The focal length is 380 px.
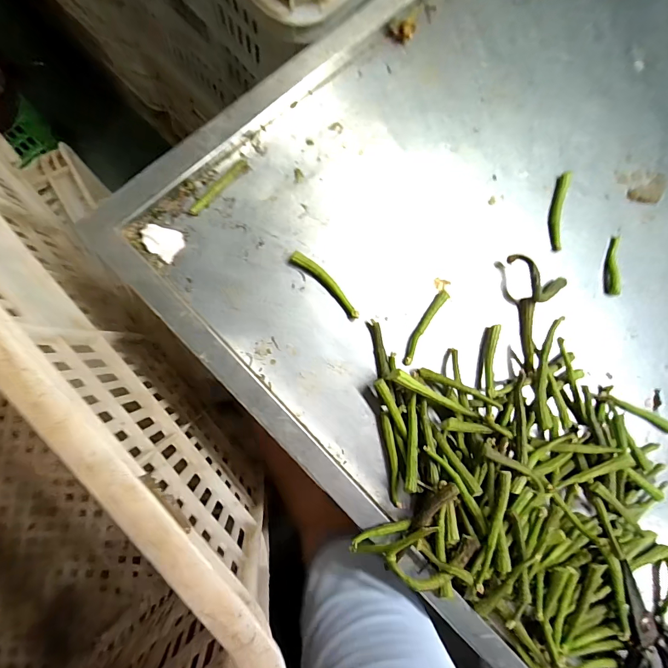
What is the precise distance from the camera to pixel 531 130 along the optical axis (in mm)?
341

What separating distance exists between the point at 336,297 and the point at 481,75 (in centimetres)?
23.9

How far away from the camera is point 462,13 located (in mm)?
339

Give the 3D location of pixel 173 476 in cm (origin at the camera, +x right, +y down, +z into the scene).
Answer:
(-10.2, 9.0, 24.4)

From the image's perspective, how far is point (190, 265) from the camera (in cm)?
27.7

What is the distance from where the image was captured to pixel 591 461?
0.306 metres

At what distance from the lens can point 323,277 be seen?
289 mm

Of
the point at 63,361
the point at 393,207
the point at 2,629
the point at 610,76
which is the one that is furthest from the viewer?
the point at 2,629

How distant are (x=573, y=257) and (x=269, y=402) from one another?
285mm

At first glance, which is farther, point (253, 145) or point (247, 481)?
point (247, 481)

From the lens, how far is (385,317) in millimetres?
303

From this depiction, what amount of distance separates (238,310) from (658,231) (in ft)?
1.249

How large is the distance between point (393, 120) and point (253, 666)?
0.367m

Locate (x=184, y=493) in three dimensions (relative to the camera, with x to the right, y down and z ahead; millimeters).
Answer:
(-95, 101, 245)

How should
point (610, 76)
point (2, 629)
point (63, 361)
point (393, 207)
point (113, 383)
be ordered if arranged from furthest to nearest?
point (2, 629)
point (610, 76)
point (393, 207)
point (113, 383)
point (63, 361)

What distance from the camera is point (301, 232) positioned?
0.962ft

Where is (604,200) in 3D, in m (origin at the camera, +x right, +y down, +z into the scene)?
(0.242, -0.119, 0.345)

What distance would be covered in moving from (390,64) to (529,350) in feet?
0.869

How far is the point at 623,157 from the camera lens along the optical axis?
0.354 m

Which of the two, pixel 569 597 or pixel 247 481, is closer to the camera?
pixel 569 597

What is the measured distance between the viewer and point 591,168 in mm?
346

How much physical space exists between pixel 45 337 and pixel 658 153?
0.532 m

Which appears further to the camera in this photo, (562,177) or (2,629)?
(2,629)
